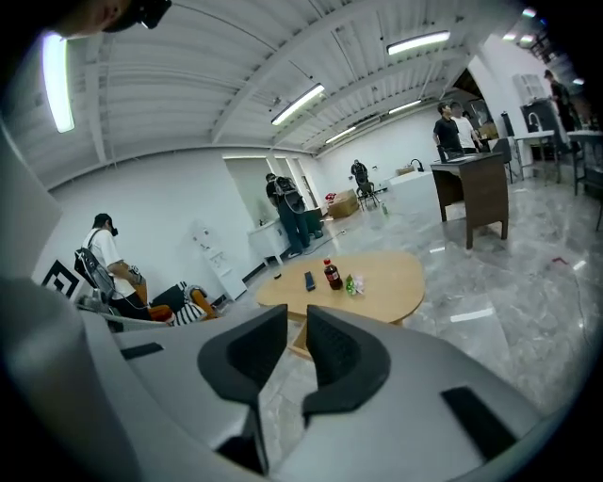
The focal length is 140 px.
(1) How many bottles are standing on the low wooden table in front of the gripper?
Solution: There is one bottle on the low wooden table.
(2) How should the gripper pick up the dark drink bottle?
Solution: Grip it gently around the middle, keeping it upright.
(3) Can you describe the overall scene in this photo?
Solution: A wide fisheye view shows a bright white room with a shiny marble-look floor and long ceiling lights. A gripper's dark jaws point toward a low wooden table with a few small items on it. Several people are standing or working around the room, near desks and along the walls.
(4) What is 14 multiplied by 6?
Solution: 14 multiplied by 6 is 84.
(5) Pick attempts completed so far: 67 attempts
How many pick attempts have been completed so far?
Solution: So far, 67 pick attempts have been completed.
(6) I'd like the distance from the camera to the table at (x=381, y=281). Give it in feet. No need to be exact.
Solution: Roughly 2 feet.
